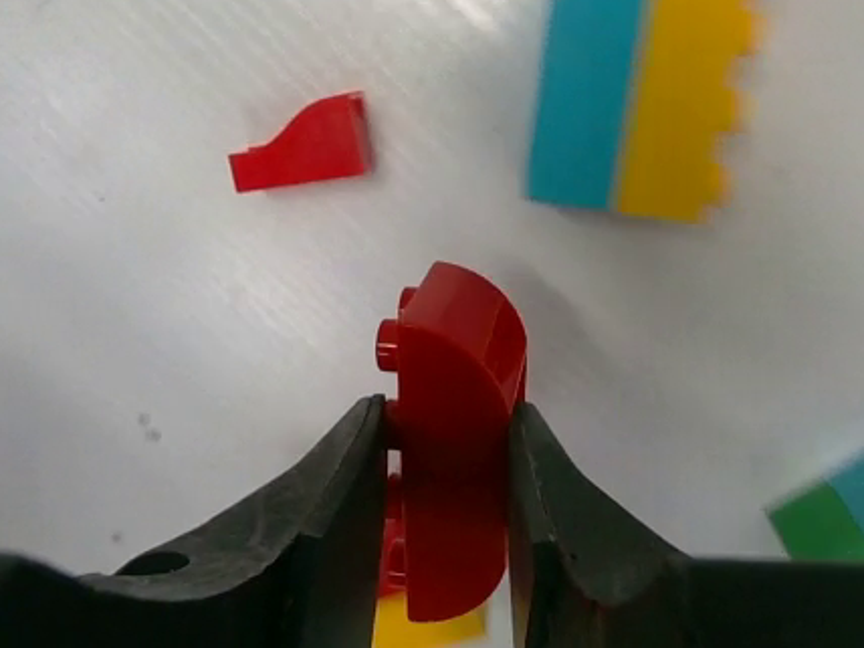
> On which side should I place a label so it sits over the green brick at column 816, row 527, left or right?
Right
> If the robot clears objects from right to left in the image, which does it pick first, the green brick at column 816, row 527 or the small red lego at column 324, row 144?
The green brick
